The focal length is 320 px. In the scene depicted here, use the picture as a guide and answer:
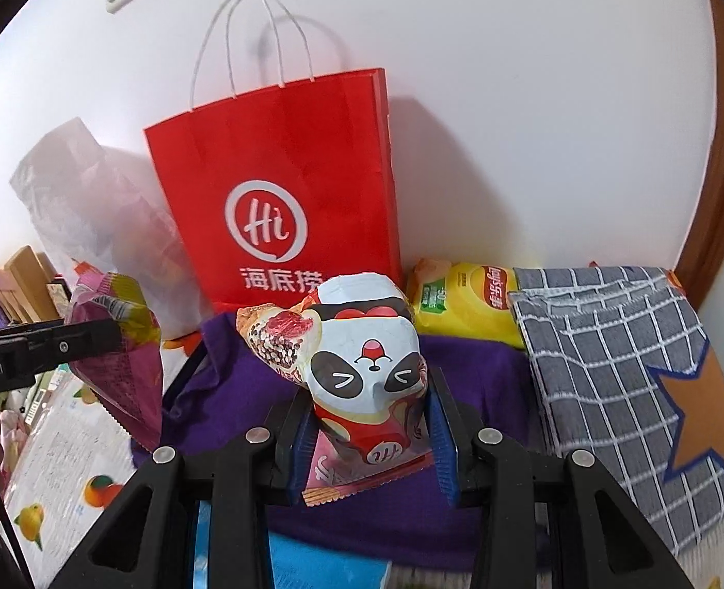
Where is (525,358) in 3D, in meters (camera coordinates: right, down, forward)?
(0.163, 0.064, 0.284)

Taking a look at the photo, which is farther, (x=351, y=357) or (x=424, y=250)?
(x=424, y=250)

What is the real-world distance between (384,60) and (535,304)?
29.2 centimetres

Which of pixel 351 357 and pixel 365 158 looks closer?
pixel 351 357

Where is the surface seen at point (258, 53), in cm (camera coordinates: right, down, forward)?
(-11.6, -26.1, 25.9)

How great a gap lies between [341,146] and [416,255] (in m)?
0.213

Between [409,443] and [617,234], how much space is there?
0.417 meters

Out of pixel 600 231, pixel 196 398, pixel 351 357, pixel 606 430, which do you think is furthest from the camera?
pixel 600 231

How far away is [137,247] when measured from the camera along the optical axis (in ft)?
0.999

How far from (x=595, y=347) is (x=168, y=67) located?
59.4cm

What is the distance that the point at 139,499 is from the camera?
0.162 feet

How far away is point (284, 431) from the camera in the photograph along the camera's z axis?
0.081 metres

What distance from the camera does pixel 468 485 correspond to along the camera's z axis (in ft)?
0.209

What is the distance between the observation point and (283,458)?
7.3cm

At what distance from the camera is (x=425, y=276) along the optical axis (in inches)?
14.20

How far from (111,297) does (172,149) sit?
165 millimetres

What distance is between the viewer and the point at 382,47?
247 mm

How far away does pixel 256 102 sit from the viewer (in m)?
0.198

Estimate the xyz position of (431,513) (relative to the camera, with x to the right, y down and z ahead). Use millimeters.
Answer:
(51, 167, 196)

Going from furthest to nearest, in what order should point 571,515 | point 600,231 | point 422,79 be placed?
point 600,231, point 422,79, point 571,515

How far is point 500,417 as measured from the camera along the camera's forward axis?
0.236m

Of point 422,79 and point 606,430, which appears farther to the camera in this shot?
point 422,79

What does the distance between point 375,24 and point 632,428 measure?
457mm
